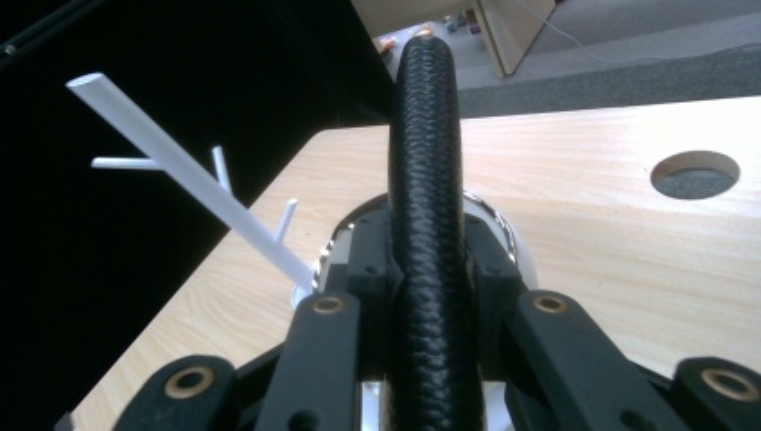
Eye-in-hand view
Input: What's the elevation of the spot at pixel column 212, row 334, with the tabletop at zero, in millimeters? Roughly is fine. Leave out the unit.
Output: 0
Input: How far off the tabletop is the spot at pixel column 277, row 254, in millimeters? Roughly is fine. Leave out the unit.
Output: 75
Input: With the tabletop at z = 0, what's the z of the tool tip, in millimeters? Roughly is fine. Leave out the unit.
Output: 186
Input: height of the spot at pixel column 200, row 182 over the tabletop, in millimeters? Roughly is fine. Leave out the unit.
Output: 168
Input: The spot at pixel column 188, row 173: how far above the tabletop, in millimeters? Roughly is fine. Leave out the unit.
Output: 179
